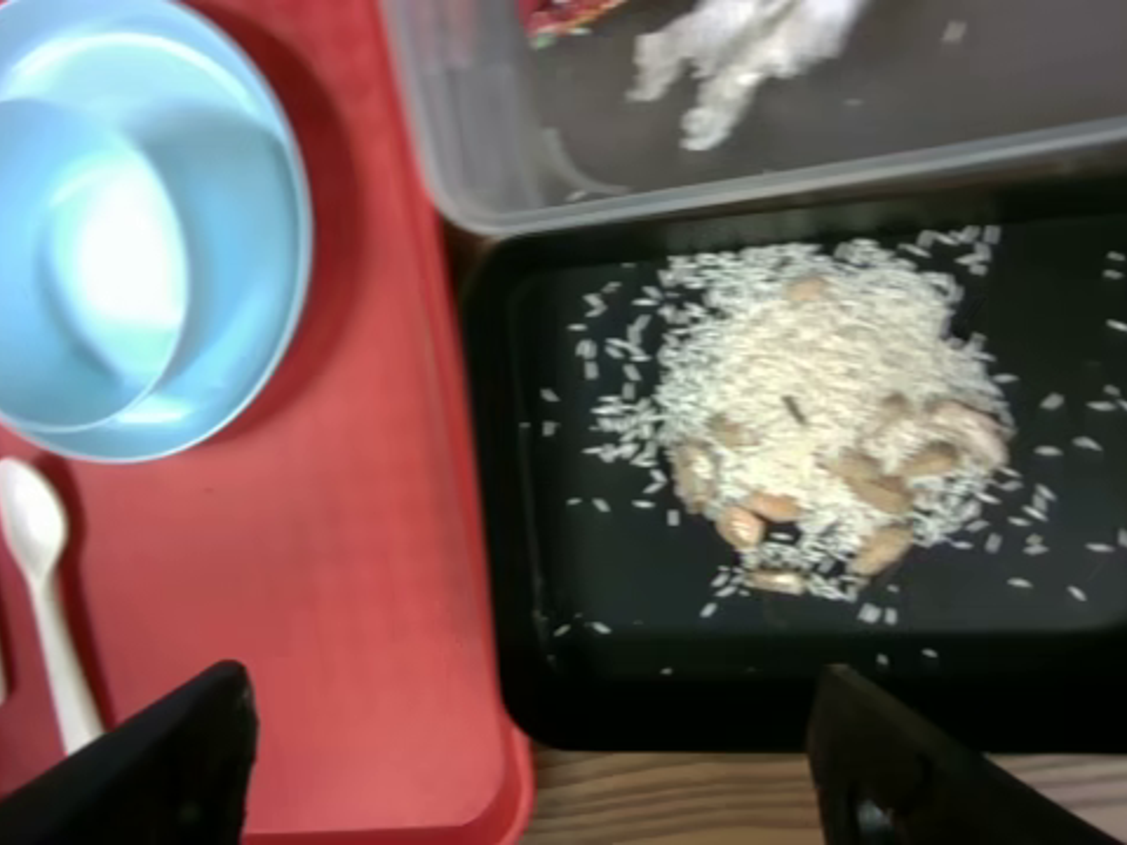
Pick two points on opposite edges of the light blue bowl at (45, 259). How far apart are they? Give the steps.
Actual span ≈ 12.1 cm
Edge pixels: (44, 104), (44, 428)
Span in pixels = 428 - 104 = 324 px
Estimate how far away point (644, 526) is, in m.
0.298
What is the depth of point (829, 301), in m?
0.271
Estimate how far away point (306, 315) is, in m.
0.309
